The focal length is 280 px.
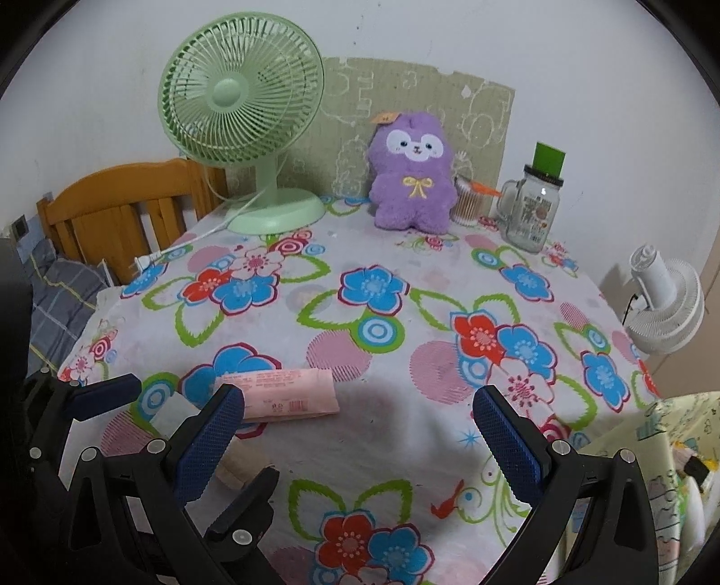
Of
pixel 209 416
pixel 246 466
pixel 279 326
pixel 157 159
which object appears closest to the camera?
pixel 209 416

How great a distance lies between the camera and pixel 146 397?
17.3cm

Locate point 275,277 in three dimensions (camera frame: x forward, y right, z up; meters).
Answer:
(0.305, -0.094, 0.035)

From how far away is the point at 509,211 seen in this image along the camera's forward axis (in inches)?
16.65

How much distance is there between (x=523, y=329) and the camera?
0.851 feet

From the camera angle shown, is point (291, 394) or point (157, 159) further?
point (157, 159)

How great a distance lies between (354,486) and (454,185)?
1.530 feet

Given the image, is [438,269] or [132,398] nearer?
[132,398]

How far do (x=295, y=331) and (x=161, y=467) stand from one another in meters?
0.190

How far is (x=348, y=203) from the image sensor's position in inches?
19.26

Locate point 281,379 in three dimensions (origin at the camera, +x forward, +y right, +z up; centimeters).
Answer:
(19.5, -5.6, -5.2)

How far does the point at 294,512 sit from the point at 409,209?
1.263 ft

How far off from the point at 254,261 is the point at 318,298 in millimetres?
113

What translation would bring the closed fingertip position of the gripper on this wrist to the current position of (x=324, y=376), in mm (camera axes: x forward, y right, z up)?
(76, -26, -15)

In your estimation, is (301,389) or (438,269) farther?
(438,269)

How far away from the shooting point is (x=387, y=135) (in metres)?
0.378

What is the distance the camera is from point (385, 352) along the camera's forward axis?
231 millimetres

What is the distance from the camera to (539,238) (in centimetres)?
37.6

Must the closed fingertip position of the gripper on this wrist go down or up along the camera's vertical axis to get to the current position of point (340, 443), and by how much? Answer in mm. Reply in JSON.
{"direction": "down", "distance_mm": 54}

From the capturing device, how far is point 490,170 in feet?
1.490

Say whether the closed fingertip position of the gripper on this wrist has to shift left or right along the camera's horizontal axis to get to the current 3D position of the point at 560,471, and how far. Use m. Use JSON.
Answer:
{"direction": "right", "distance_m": 0.055}

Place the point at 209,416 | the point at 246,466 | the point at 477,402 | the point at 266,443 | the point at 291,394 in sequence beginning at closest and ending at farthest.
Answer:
the point at 209,416 → the point at 477,402 → the point at 246,466 → the point at 266,443 → the point at 291,394

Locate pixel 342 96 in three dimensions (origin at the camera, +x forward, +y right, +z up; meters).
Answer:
(0.392, -0.027, 0.382)

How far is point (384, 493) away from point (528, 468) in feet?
0.363

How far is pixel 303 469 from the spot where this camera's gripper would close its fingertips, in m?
0.079

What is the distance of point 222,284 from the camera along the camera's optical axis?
0.944 feet

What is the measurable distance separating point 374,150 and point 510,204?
0.255 metres
